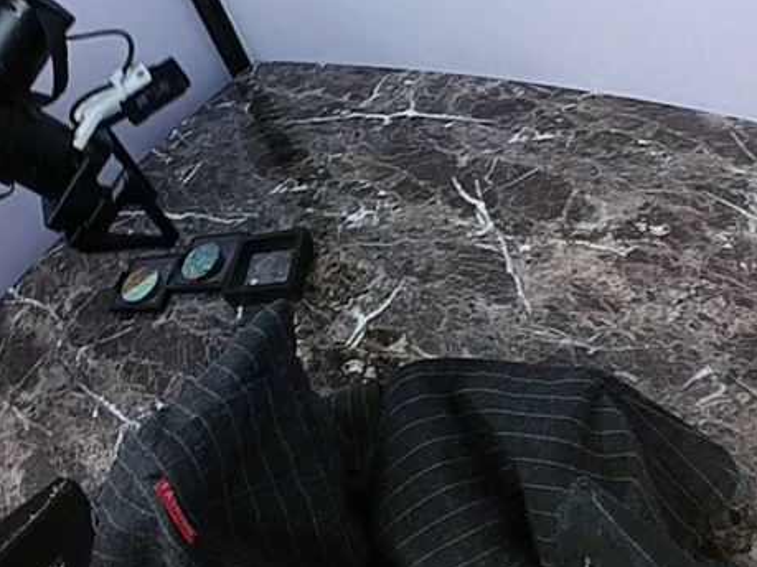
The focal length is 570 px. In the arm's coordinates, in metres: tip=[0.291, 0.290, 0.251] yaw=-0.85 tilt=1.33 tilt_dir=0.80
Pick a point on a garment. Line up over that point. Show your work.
Garment: pixel (264, 503)
Going straight down, the gripper lands: below the picture
Error right in the picture ≈ -0.060 m
Error up in the picture ≈ 0.050 m
Picture right, in the arm's axes = (cos(yaw), sin(yaw)) = (cos(-0.85), sin(-0.85)) = (0.660, -0.751)
Picture up, in the arm's axes = (-sin(yaw), cos(yaw)) = (0.751, 0.660)
Move = error right × picture right + error up × picture up = -0.060 × (0.660, -0.751) + 0.050 × (0.751, 0.660) = (-0.002, 0.078) m
Goal = tip + move = (0.291, 0.290) + (-0.002, 0.078) = (0.289, 0.368) m
Distance to move = √((-0.002)² + 0.078²) = 0.078 m
Lined up already (within 0.02 m)? 0.078 ≥ 0.02, so no
